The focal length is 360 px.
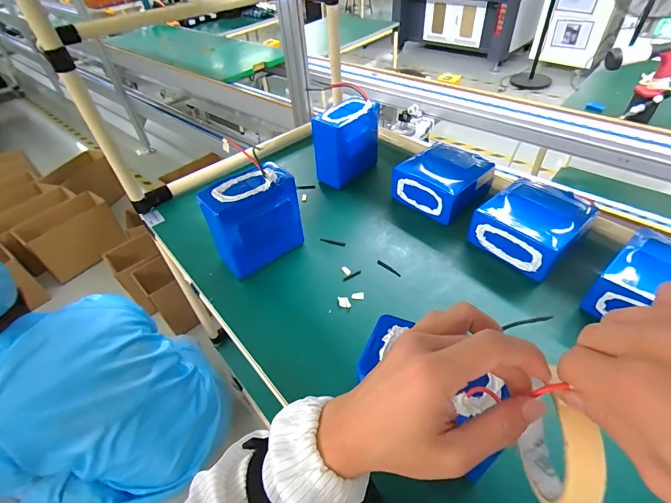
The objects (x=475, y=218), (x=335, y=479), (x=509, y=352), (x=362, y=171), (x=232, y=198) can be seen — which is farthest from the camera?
(x=362, y=171)

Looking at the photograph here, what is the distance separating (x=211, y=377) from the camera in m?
1.10

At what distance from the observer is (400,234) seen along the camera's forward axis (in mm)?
685

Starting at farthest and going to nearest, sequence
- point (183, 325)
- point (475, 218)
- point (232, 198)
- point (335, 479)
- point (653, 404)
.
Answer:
1. point (183, 325)
2. point (475, 218)
3. point (232, 198)
4. point (335, 479)
5. point (653, 404)

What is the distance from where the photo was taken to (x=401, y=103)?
1.48 meters

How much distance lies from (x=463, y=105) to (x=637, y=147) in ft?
1.91

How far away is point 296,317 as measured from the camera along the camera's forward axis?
56.5 cm

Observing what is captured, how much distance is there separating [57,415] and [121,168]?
555mm

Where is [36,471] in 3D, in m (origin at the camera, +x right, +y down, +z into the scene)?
(-0.651, 0.478, 0.775)

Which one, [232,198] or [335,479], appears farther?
[232,198]

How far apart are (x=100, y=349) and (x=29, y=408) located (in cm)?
16.6

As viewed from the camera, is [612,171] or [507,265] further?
[612,171]

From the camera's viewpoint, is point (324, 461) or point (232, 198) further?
point (232, 198)

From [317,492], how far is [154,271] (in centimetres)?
155.3

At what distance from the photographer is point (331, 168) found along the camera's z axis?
0.76m

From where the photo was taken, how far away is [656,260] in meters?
0.49

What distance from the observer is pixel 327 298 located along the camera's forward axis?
22.90 inches

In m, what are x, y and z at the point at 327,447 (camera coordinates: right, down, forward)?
(-0.006, 0.129, 0.235)

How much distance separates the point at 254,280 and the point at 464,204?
1.381 ft

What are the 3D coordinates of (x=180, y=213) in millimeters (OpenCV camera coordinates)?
(-332, -81, 765)

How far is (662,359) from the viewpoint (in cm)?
14.0

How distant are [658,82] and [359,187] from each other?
104.5 cm

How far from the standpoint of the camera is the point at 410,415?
7.83 inches
